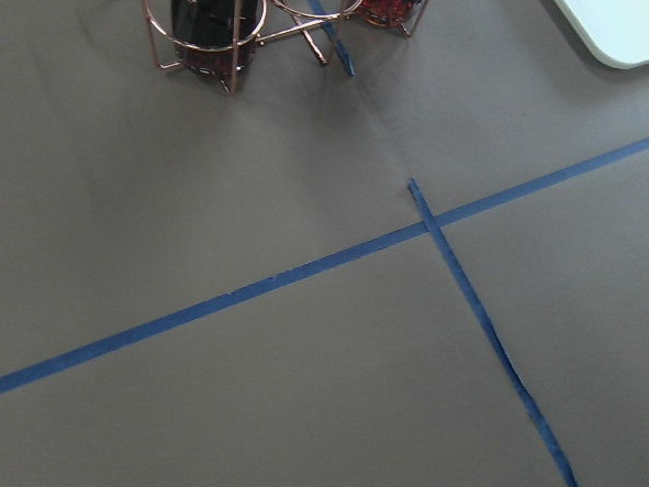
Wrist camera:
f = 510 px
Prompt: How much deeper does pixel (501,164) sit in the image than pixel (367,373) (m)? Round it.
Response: 0.08 meters

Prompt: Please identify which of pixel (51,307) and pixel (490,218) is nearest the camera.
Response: pixel (51,307)

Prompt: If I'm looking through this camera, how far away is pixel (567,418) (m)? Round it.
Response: 0.36 meters

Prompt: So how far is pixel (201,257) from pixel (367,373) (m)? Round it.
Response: 0.14 meters

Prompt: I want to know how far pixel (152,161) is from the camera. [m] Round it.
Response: 0.38 meters

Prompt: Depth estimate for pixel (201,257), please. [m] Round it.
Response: 0.36 meters

